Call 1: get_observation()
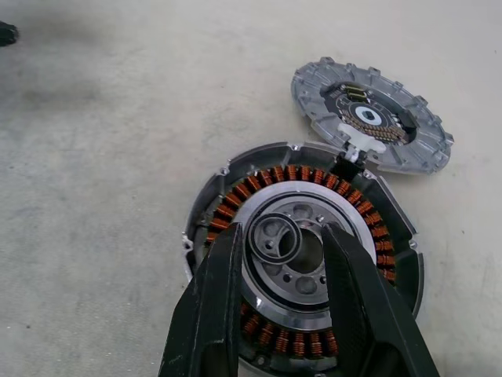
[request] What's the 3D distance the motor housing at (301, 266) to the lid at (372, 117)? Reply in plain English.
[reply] The estimated distance from the lid at (372, 117) to the motor housing at (301, 266) is 83 mm.
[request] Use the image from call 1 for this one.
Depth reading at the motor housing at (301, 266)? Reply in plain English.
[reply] Measured from the camera, the motor housing at (301, 266) is 105 mm away.
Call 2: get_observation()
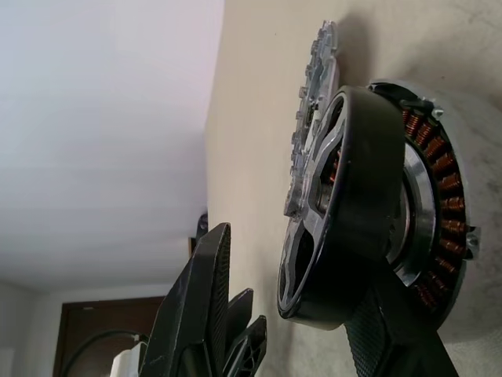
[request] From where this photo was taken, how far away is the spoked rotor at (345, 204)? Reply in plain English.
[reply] From the lens, the spoked rotor at (345, 204) is about 63 mm away.
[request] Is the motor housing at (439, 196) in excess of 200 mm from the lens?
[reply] No.
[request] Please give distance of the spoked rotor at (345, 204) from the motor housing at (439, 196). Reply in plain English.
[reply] distance from the spoked rotor at (345, 204) to the motor housing at (439, 196) is roughly 38 mm
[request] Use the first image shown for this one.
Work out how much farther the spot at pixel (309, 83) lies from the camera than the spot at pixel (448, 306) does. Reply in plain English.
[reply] The distance from the camera to the spot at pixel (309, 83) exceeds that to the spot at pixel (448, 306) by 28 mm.
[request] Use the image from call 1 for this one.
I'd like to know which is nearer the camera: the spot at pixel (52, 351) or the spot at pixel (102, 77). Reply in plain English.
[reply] Checking the spot at pixel (52, 351) against the spot at pixel (102, 77), the one with less depth is the spot at pixel (52, 351).
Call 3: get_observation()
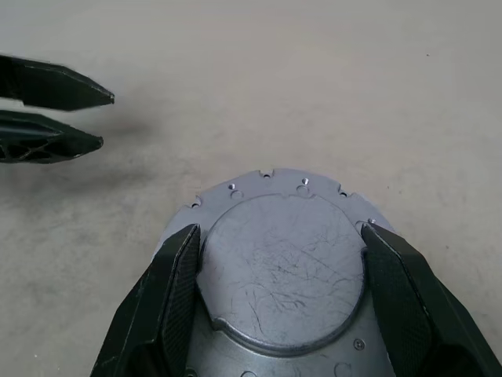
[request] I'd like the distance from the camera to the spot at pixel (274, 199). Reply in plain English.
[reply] The estimated depth of the spot at pixel (274, 199) from the camera is 114 mm.
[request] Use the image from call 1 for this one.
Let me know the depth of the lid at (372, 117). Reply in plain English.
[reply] The range from the camera to the lid at (372, 117) is 146 mm.
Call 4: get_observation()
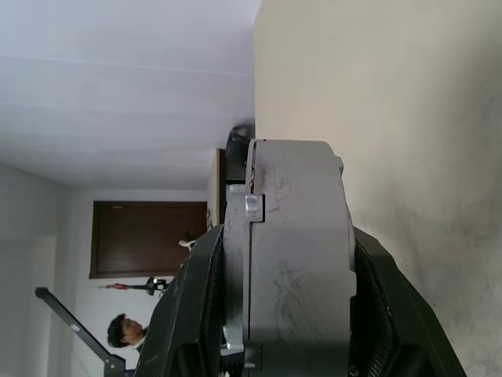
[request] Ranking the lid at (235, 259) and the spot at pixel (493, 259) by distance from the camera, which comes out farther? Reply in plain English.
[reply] Of the lid at (235, 259) and the spot at pixel (493, 259), the more remote from the camera is the spot at pixel (493, 259).
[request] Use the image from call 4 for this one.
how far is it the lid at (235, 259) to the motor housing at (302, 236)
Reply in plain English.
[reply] The vector from the lid at (235, 259) to the motor housing at (302, 236) has a length of 17 mm.
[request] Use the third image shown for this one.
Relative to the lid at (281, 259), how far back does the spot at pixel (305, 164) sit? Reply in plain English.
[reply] The camera's distance to the spot at pixel (305, 164) is greater than its distance to the lid at (281, 259) by 76 mm.
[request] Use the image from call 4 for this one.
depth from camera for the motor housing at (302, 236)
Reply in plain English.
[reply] The range from the camera to the motor housing at (302, 236) is 71 mm.
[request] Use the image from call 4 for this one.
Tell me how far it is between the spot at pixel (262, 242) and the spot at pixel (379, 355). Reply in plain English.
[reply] In the real scene, the spot at pixel (262, 242) and the spot at pixel (379, 355) are separated by 32 mm, point to point.
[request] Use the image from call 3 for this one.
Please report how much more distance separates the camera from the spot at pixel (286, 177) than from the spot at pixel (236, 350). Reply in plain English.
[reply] From the viewpoint, the spot at pixel (286, 177) is farther than the spot at pixel (236, 350) by approximately 39 mm.
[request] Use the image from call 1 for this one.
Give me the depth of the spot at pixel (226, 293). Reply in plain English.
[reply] Seen from the camera, the spot at pixel (226, 293) lies at a depth of 67 mm.
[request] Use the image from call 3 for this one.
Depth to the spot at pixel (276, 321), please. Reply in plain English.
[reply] Measured from the camera, the spot at pixel (276, 321) is 86 mm away.
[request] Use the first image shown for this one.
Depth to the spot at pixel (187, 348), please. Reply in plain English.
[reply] The estimated depth of the spot at pixel (187, 348) from the camera is 57 mm.
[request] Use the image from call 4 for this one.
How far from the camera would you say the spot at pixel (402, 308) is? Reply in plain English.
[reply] Measured from the camera, the spot at pixel (402, 308) is 62 mm away.
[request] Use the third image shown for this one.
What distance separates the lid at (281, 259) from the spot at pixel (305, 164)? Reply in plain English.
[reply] The lid at (281, 259) and the spot at pixel (305, 164) are 87 mm apart.
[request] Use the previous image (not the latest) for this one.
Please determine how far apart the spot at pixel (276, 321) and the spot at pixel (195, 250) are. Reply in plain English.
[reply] Between the spot at pixel (276, 321) and the spot at pixel (195, 250), the distance is 31 mm.
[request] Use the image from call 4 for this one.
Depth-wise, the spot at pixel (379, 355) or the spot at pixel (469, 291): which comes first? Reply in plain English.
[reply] Comparing the spot at pixel (379, 355) with the spot at pixel (469, 291), the nearer to the camera is the spot at pixel (379, 355).
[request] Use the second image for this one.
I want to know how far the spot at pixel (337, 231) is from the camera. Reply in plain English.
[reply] The spot at pixel (337, 231) appears at a camera distance of 64 mm.
